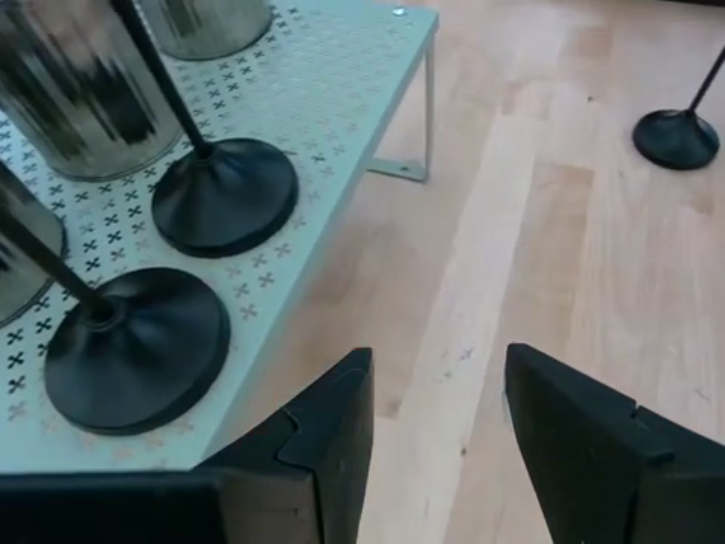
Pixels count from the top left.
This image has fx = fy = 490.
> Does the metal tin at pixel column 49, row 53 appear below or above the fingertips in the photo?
Above
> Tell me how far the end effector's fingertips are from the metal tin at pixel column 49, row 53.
Approx. 19.8 cm
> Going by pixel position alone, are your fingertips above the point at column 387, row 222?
No
